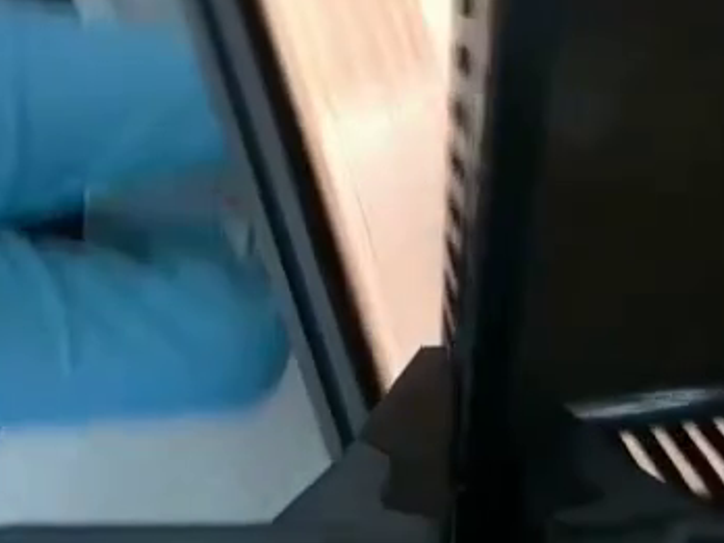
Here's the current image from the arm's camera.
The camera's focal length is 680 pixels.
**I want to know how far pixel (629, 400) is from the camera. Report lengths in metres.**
0.183 metres

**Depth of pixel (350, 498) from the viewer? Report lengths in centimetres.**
6.1 centimetres

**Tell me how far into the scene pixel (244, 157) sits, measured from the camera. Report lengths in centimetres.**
23.8 centimetres

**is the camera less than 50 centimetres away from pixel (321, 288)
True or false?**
true

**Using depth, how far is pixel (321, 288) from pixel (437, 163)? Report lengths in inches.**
2.3 inches

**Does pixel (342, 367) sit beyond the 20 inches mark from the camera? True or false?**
false

